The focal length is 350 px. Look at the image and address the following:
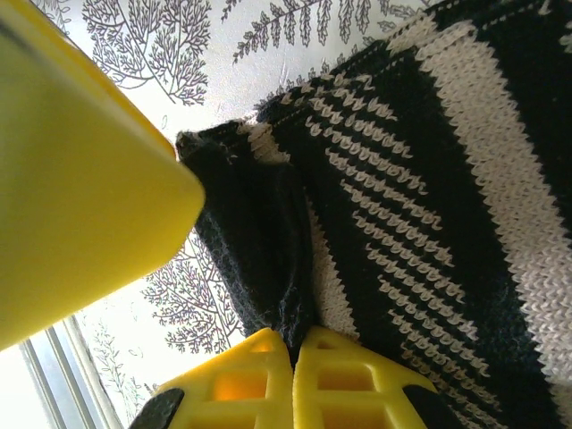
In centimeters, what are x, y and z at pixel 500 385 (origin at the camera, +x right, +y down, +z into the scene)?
(4.3, 3.5, 7.0)

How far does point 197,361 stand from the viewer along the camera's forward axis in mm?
128

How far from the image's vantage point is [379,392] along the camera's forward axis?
0.203ft

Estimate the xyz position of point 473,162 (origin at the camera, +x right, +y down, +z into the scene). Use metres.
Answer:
(0.035, -0.010, 0.065)

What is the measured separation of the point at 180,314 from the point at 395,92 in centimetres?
10.5

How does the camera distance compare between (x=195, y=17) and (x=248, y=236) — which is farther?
(x=195, y=17)

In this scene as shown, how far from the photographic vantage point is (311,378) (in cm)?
6.6

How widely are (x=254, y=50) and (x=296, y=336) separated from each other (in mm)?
77

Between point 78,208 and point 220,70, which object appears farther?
point 220,70

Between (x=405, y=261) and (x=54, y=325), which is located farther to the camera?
(x=54, y=325)

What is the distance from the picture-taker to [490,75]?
61 mm

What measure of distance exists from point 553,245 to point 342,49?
6.2 cm

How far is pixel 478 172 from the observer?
6.5 cm

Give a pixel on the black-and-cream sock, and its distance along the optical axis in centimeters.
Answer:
[429,206], 7.1 centimeters

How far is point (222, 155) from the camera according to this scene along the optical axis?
79mm

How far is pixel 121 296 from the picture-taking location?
0.474 feet

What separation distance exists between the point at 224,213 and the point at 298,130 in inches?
1.01

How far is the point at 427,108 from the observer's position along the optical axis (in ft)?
0.219
